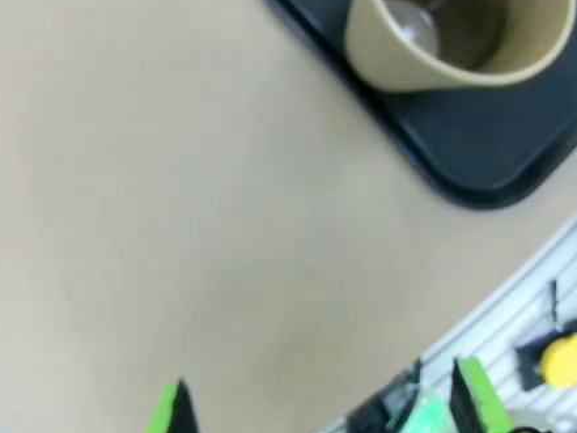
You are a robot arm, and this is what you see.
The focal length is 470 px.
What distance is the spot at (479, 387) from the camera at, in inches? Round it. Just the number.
4
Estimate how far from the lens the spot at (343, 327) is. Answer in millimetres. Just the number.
339
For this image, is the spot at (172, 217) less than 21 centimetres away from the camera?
nope
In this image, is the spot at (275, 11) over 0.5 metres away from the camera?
nope
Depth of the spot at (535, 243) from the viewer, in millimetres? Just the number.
324
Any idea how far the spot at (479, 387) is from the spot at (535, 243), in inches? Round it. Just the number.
10
